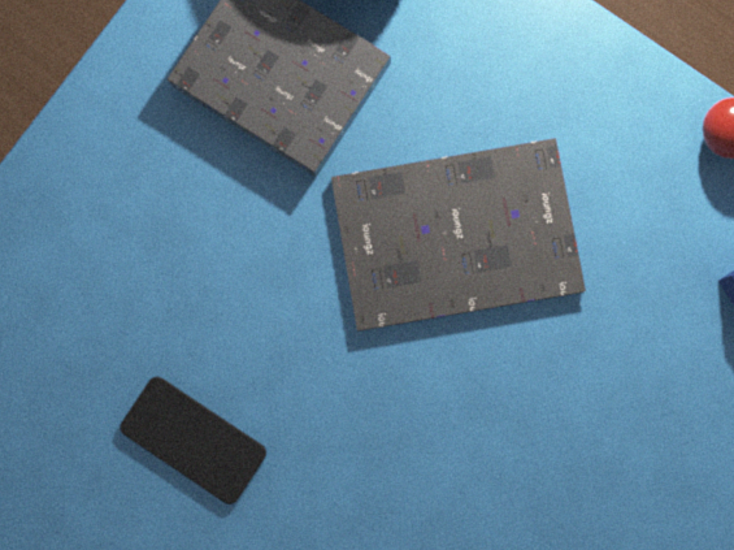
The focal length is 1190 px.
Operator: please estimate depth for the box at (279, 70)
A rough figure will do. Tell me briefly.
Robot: Somewhere near 127 centimeters.
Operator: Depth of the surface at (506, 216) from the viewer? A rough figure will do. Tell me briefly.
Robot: Looks like 126 centimeters.
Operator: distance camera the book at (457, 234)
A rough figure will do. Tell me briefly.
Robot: Around 126 centimeters.
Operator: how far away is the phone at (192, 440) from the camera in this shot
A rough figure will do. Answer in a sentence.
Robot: It's 125 centimeters away.
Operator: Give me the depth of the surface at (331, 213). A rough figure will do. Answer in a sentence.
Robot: That's 128 centimeters.
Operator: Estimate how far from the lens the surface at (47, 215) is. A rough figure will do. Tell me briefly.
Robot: Looks like 129 centimeters.
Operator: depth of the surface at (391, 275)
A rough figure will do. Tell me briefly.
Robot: About 126 centimeters.
